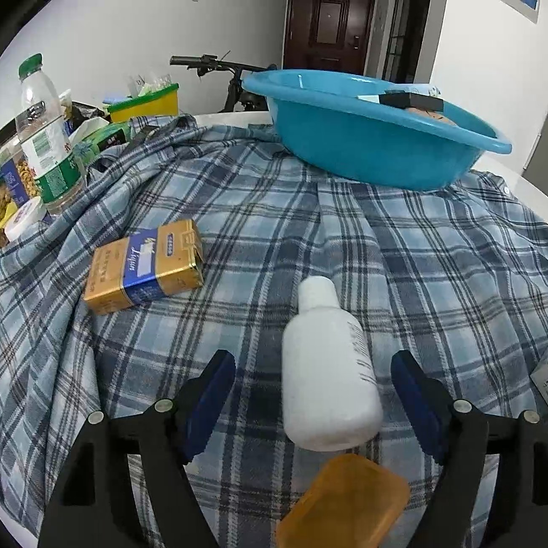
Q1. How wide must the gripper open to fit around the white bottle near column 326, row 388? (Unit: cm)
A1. The white bottle near column 326, row 388: about 3.8cm.

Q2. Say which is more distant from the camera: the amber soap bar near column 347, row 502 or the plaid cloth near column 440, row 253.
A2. The plaid cloth is farther.

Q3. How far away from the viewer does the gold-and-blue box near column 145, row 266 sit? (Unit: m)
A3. Roughly 0.139m from the viewpoint.

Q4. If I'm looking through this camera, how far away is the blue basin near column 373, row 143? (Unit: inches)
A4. I'd say 7.7in.

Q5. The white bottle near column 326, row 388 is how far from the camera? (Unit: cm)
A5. Roughly 8.8cm.

